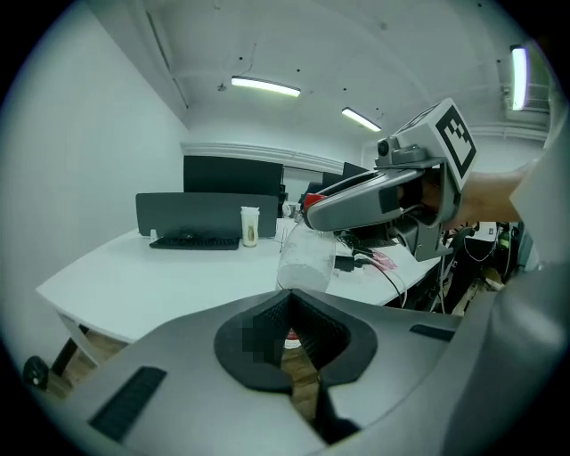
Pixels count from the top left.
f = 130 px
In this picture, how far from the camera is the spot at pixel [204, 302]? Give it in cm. 28.7 cm.
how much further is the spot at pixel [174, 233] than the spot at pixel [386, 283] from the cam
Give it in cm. 19.5 cm.
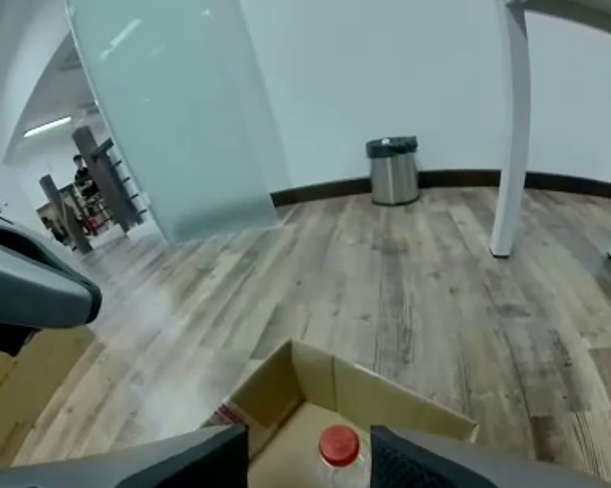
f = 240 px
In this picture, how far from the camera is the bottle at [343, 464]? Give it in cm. 13.1 cm.
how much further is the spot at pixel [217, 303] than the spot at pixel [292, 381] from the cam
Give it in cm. 42.7 cm.
